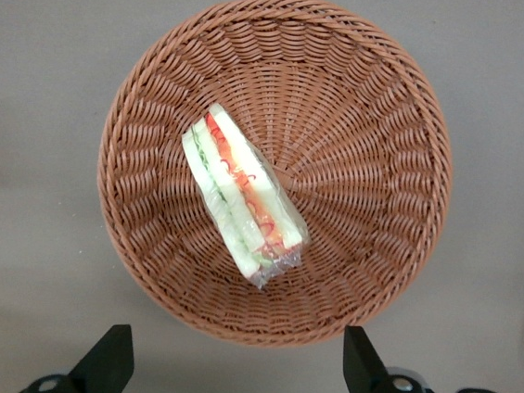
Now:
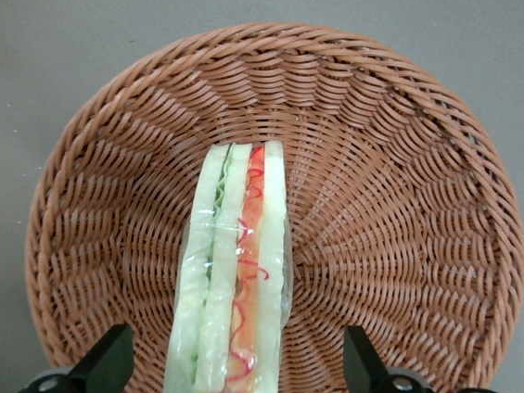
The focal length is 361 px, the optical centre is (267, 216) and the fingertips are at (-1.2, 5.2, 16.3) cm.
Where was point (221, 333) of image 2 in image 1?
[249, 220]
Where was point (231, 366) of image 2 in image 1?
[263, 230]
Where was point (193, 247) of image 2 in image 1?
[206, 192]
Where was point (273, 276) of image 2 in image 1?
[258, 175]
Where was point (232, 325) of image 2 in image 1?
[252, 213]
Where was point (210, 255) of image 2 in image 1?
[217, 189]
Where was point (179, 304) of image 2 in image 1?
[218, 223]
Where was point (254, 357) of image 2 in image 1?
[271, 217]
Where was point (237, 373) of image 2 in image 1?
[268, 231]
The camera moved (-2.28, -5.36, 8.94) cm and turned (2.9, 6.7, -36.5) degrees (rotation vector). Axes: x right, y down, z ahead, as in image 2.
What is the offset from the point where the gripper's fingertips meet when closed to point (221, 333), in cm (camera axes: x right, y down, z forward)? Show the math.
Match in image 1: (249, 220)
Lens distortion: small
Corrected for the turn = (249, 220) rotated by (-2.9, -6.7, 36.5) degrees = (205, 212)
Disparity in y = 212 − 333 = -121 px
Pixels from centre = 212 − 216 = -4 px
Depth = (focal length × move down − pixels from centre × move ahead) ÷ disparity = (361 × (-5.36) − (-4) × 8.94) ÷ (-121) = (-1934.96 − (-35.76)) ÷ (-121) = -1899.2 ÷ (-121) = 15.7 cm
Right of the camera = (x − centre x) × depth ÷ focal length = (221 − 267) × 15.7 ÷ 361 = -2.0 cm
Down from the camera = (y − centre y) × depth ÷ focal length = (333 − 216) × 15.7 ÷ 361 = 5.1 cm
From the fingertips = (right, down, depth) − fingertips = (-2.0, 5.1, 15.7) − (-1.2, 5.2, 16.3) = (-0.8, -0.1, -0.6) cm
Is that point where the fingertips would close? yes
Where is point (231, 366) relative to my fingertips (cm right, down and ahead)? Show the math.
Match in image 1: (263, 230)
Lens distortion: small
Corrected for the turn = (263, 230) rotated by (-2.9, -6.7, 36.5) degrees = (210, 229)
Disparity in y = 229 − 366 = -137 px
Pixels from centre = 229 − 216 = 13 px
Depth = (focal length × move down − pixels from centre × move ahead) ÷ disparity = (361 × (-5.36) − 13 × 8.94) ÷ (-137) = (-1934.96 − 116.22) ÷ (-137) = -2051.18 ÷ (-137) = 15.0 cm
Right of the camera = (x − centre x) × depth ÷ focal length = (231 − 267) × 15.0 ÷ 361 = -1.5 cm
Down from the camera = (y − centre y) × depth ÷ focal length = (366 − 216) × 15.0 ÷ 361 = 6.2 cm
From the fingertips = (right, down, depth) − fingertips = (-1.5, 6.2, 15.0) − (-1.2, 5.2, 16.3) = (-0.3, 1.0, -1.3) cm
Is that point where the fingertips would close? yes
